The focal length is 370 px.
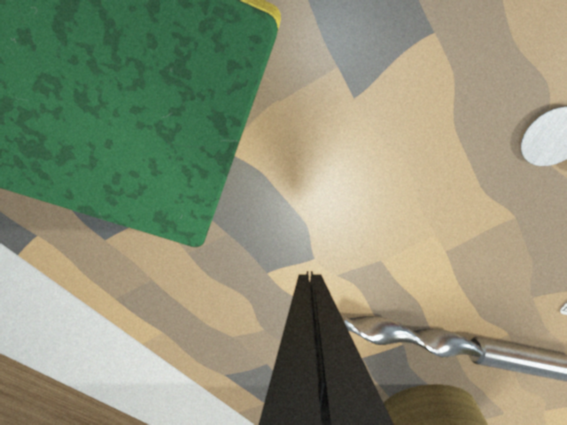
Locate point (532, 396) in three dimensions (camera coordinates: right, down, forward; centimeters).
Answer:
(14.2, 10.5, 20.9)

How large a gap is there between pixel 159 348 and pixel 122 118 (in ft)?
0.461

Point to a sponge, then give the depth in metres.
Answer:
[129, 104], 0.090 metres

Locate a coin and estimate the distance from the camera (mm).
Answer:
(546, 137), 121 mm

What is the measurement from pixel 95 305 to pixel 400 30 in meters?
0.171

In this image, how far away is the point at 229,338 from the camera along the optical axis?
186mm

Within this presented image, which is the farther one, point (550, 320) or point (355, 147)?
point (550, 320)

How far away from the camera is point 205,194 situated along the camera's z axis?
0.340ft

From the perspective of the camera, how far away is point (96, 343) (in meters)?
0.195

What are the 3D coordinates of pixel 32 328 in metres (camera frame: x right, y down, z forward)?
(-0.130, 0.060, 0.189)

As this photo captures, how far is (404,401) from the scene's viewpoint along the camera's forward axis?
0.665ft

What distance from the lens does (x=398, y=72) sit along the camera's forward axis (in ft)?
0.369

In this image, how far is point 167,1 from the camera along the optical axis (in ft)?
0.253

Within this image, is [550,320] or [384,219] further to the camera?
[550,320]

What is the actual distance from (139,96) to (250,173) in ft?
0.171

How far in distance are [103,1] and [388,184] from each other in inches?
4.00

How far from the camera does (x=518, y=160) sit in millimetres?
128

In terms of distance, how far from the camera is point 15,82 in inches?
3.44
